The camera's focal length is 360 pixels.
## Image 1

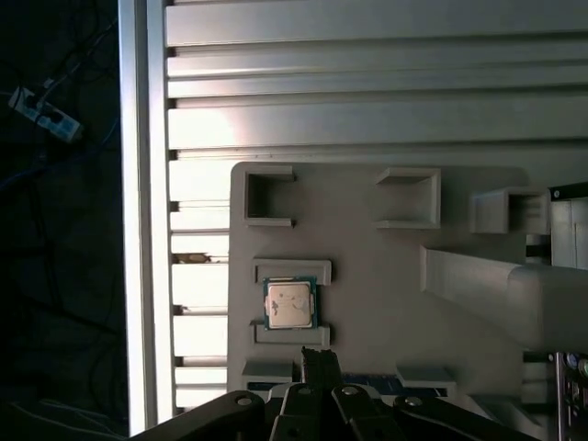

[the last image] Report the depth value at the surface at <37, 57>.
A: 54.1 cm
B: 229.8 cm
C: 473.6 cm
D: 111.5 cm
D: 111.5 cm
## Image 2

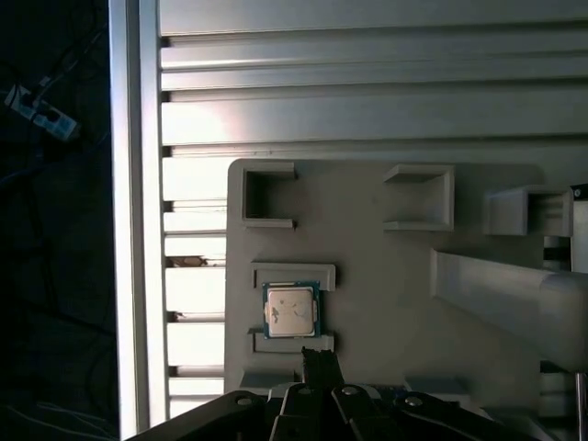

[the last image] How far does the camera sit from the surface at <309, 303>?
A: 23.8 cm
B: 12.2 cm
A: 23.8 cm
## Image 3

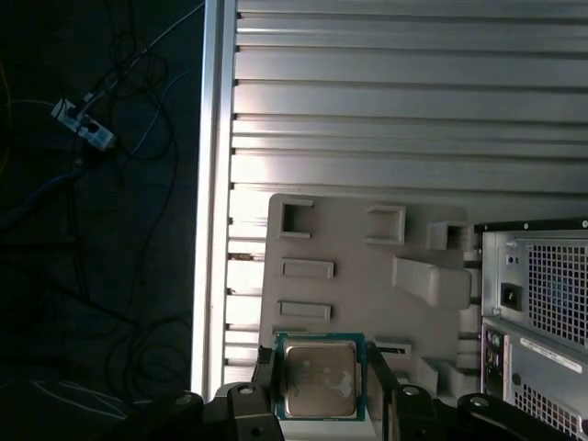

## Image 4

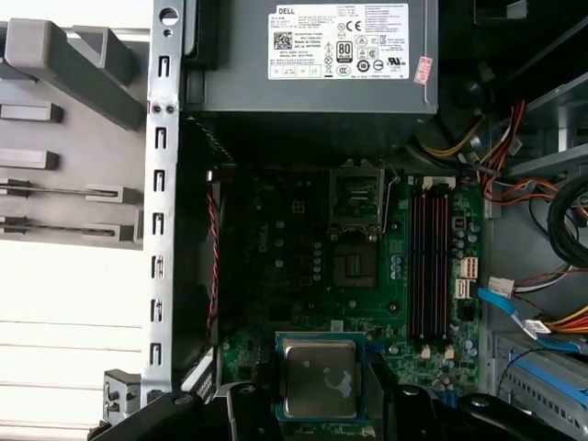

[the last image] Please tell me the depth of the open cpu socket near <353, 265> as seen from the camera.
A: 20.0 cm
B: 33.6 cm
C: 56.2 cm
B: 33.6 cm
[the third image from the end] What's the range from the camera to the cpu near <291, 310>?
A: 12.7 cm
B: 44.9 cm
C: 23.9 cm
C: 23.9 cm
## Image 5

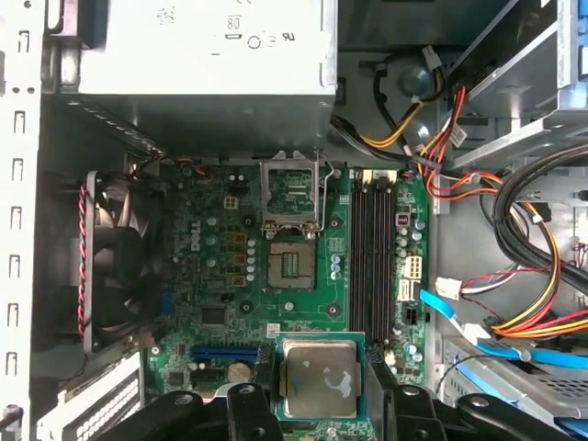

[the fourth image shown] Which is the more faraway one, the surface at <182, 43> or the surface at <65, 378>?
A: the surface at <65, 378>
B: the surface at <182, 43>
A: the surface at <65, 378>
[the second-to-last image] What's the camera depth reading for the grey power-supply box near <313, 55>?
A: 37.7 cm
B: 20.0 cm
B: 20.0 cm
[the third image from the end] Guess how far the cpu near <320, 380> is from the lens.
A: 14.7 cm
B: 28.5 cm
A: 14.7 cm
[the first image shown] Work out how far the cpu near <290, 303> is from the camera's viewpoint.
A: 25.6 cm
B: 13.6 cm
A: 25.6 cm
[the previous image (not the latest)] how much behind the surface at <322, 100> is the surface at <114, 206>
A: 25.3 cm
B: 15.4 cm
B: 15.4 cm
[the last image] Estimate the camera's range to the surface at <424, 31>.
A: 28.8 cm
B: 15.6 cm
A: 28.8 cm
